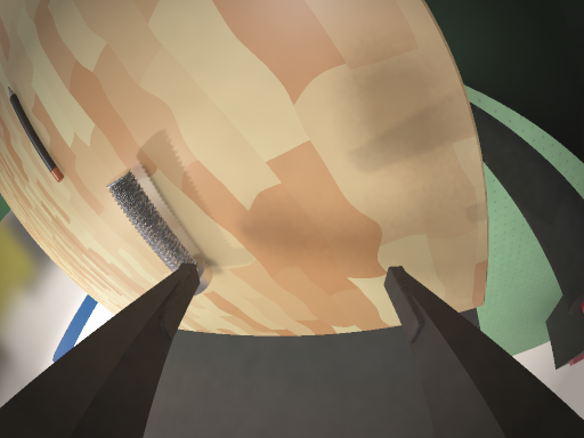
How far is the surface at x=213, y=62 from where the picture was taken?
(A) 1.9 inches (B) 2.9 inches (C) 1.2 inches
B
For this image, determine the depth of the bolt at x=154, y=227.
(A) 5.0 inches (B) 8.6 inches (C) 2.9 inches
A
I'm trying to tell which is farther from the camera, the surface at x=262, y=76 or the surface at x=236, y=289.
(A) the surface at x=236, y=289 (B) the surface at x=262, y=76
A
